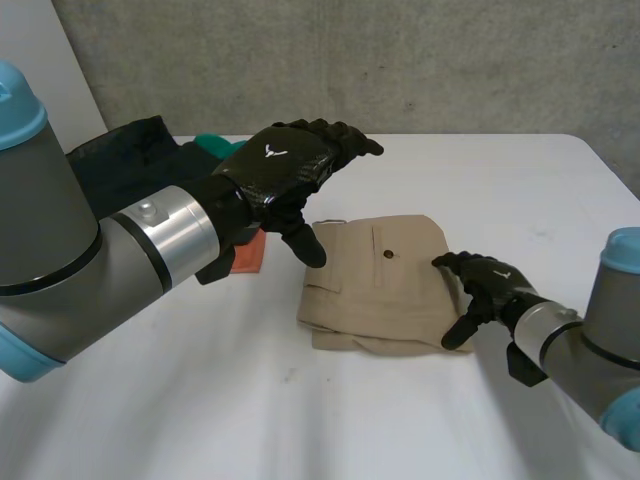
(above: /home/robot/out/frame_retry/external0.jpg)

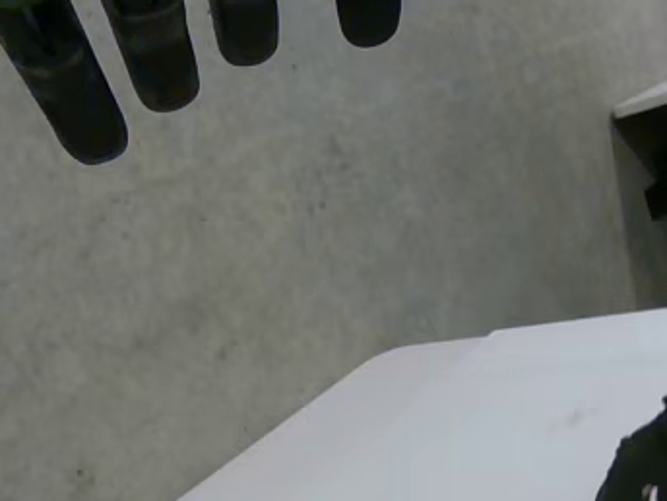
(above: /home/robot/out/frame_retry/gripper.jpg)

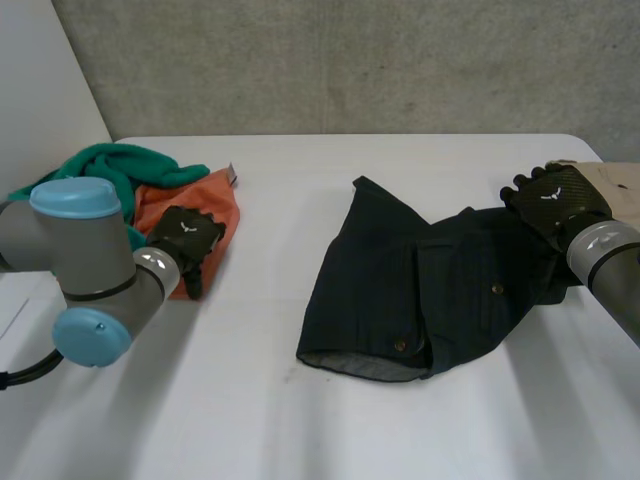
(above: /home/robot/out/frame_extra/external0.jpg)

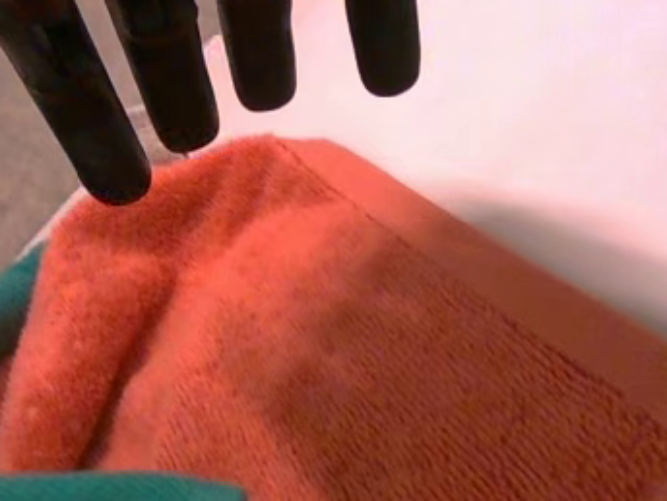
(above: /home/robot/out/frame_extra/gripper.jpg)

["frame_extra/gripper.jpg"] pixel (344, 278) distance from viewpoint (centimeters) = 22.8
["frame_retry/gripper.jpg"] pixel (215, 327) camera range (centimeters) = 84.1
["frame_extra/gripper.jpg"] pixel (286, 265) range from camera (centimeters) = 25.5
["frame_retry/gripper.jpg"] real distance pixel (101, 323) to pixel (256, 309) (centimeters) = 19.3
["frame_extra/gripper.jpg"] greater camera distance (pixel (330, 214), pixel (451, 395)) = pixel (330, 214)
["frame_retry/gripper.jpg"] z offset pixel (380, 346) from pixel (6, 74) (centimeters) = 29.9
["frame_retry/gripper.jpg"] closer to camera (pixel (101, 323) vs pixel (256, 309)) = pixel (101, 323)
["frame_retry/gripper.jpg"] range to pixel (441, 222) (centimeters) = 117.3
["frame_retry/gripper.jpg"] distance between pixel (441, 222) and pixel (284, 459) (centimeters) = 53.3
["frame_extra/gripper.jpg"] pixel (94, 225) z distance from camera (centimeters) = 29.4
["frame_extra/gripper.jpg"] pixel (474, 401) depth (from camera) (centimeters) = 16.2
